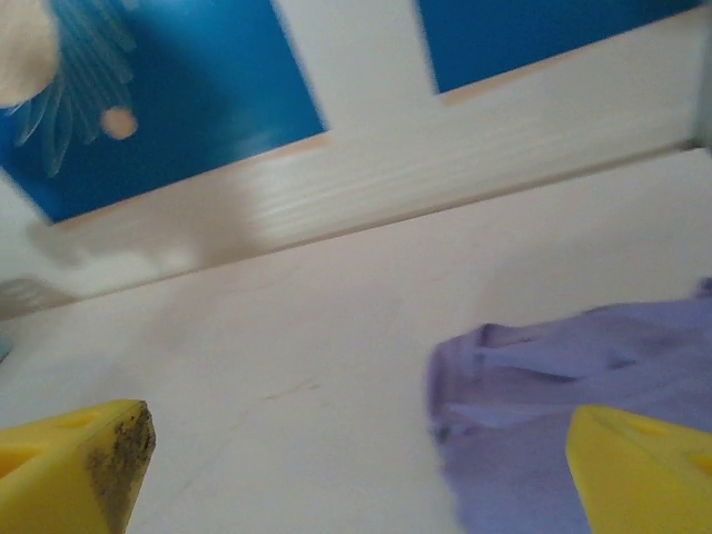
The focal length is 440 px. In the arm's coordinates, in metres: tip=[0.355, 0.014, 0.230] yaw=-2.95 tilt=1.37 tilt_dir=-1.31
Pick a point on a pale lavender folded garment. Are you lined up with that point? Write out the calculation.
Pale lavender folded garment: pixel (579, 389)
Going straight down, the gripper lands: below the picture
Error right in the picture ~ 0.081 m
Error up in the picture ~ 0.111 m
Picture right, in the arm's axes = (cos(yaw), sin(yaw)) = (cos(-2.95), sin(-2.95)) = (-0.982, -0.190)
Picture up, in the arm's axes = (-sin(yaw), cos(yaw)) = (0.190, -0.982)
Move = error right * picture right + error up * picture up = 0.081 * (-0.982, -0.190) + 0.111 * (0.190, -0.982) = (-0.058, -0.124) m
New position = tip + move = (0.355, 0.014) + (-0.058, -0.124) = (0.297, -0.110) m
Length of the move = sqrt((-0.058)**2 + (-0.124)**2) = 0.137 m
Lined up (within 0.02 m)? 0.137 >= 0.02, so no
